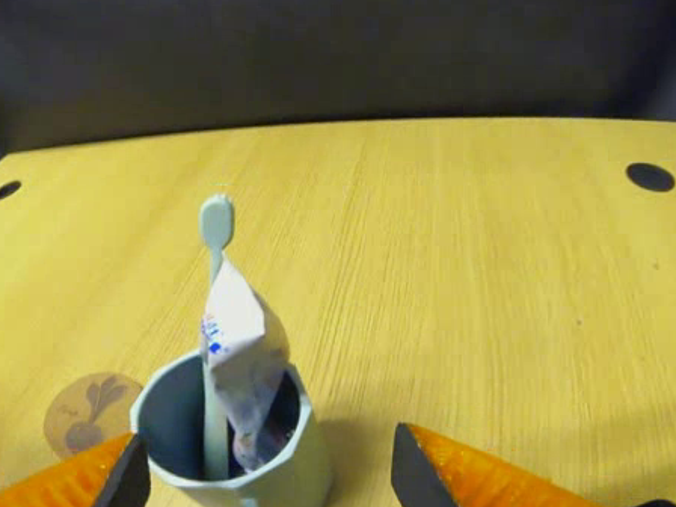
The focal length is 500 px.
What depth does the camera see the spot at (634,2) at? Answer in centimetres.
45.2
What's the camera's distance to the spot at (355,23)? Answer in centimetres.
54.1
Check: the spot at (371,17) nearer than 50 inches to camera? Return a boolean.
True
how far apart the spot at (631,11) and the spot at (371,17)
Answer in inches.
13.8
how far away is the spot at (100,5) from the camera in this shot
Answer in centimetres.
53.0
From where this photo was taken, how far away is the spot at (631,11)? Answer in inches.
18.2
